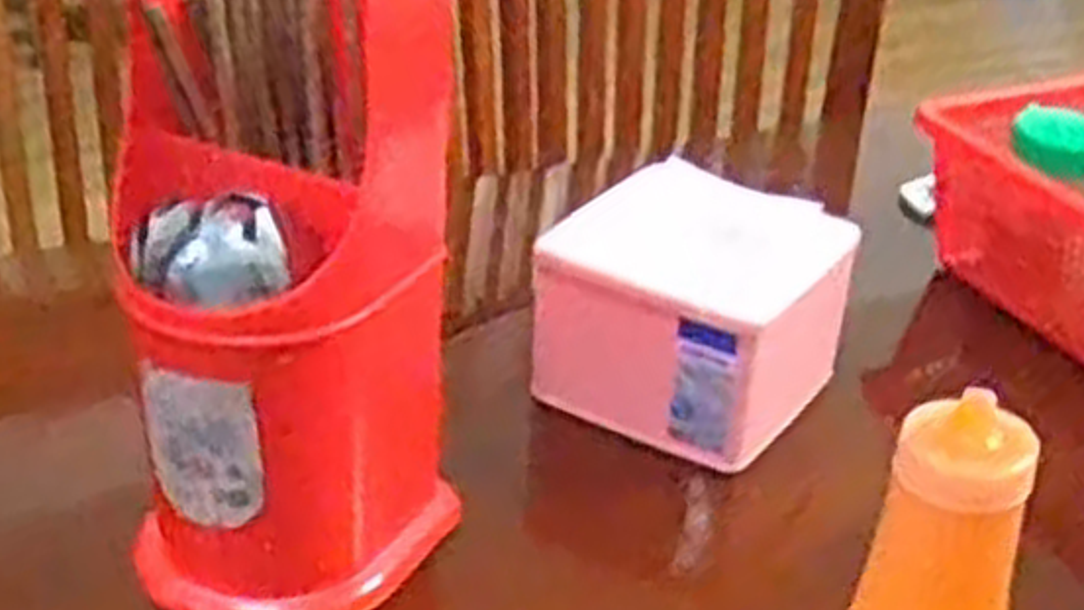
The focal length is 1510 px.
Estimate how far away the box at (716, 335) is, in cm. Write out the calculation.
Edge pixels: (531, 260), (836, 359)
Actual size ≈ 16.7 cm
Apparent size = √((836 − 531)² + (359 − 260)²) = 321 px
Distance from the camera = focal length × actual size ÷ apparent size = 1510 × 16.7 ÷ 321 = 78.6 cm
